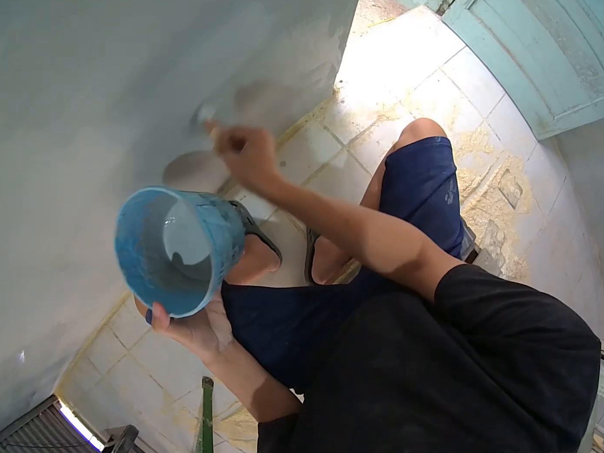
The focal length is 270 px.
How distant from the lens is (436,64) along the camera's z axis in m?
0.883

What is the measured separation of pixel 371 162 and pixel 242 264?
21.60 inches

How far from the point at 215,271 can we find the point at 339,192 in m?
0.679

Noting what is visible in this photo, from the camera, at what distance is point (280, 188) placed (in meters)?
0.374

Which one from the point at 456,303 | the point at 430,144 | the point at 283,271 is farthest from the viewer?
the point at 283,271

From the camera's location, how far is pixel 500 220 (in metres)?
0.898

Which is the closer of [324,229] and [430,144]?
[324,229]

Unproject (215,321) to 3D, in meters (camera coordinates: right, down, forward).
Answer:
(-0.120, 0.133, 0.341)

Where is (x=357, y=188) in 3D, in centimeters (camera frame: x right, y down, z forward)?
(18.9, -12.6, 88.2)

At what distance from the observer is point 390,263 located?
1.222 ft

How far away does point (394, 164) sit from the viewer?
20.66 inches

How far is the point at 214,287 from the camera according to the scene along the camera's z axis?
0.258 metres

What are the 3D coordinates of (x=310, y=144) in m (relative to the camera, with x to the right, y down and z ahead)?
(0.029, -0.281, 0.886)

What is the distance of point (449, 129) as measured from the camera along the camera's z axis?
89.7 centimetres

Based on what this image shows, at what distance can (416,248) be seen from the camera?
34.9 cm

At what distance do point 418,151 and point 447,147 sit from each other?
0.253 feet

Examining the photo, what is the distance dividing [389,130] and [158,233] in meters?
0.832

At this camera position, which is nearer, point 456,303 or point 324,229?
point 456,303

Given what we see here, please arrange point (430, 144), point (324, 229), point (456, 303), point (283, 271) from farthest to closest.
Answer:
1. point (283, 271)
2. point (430, 144)
3. point (324, 229)
4. point (456, 303)

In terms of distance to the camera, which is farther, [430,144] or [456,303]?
[430,144]

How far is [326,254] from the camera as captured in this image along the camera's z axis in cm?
72.3

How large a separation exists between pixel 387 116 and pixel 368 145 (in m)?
0.145

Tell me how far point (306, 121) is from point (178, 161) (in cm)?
53.6
